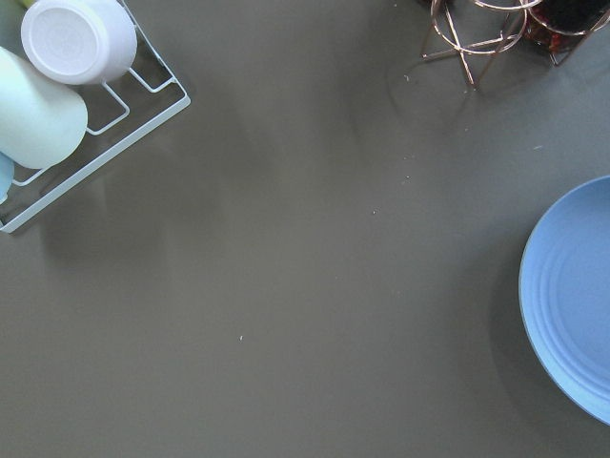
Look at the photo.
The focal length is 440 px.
distance from camera to the point at (x=340, y=285): 41.7 cm
the point at (x=262, y=61) camera distance: 46.9 cm
range to the point at (x=276, y=194): 43.8 cm
distance from camera to the point at (x=244, y=312): 41.6 cm
distant one of the point at (x=350, y=357), the point at (x=445, y=30): the point at (x=445, y=30)
range to the point at (x=65, y=131): 35.2 cm
distance the point at (x=276, y=194) to the point at (x=244, y=312): 11.9 cm
